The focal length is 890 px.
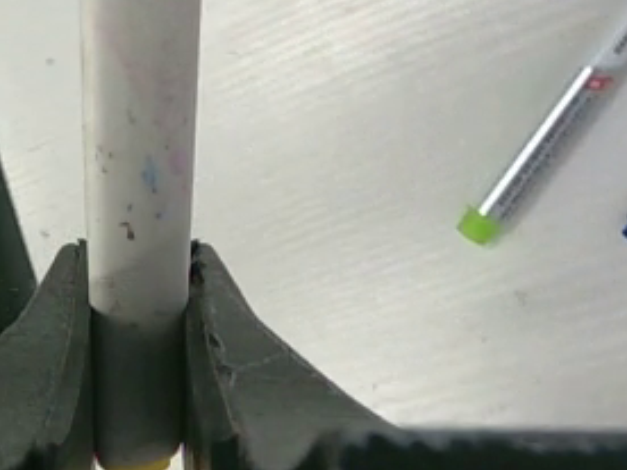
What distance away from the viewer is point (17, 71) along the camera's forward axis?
0.295 metres

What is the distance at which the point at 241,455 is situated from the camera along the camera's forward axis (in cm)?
6.7

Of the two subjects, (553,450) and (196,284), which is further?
(196,284)

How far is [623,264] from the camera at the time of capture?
23.9 cm

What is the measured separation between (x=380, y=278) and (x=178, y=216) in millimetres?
156

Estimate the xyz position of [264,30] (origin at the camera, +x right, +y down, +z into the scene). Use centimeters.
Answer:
(-1.5, -6.1, 26.4)

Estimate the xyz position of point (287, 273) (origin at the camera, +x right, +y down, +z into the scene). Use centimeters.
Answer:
(-0.8, 1.1, 26.9)

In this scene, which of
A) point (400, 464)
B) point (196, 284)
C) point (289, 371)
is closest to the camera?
point (400, 464)

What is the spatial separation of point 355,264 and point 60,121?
111mm

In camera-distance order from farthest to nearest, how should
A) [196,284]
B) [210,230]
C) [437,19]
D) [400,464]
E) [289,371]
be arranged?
[210,230] > [437,19] > [196,284] > [289,371] > [400,464]

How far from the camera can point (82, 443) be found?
0.085 meters

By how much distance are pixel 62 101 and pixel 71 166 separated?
0.023 metres

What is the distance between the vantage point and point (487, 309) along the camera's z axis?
25.1cm

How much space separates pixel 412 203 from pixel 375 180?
12 millimetres

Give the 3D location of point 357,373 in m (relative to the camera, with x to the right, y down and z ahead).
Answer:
(0.012, 0.039, 0.265)

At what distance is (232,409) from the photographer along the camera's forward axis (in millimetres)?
82

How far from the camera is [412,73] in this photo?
25.1 cm

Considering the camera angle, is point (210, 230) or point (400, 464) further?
point (210, 230)

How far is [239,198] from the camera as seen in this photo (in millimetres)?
272

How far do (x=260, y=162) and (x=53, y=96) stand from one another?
7.9 centimetres

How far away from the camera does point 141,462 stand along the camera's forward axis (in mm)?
123
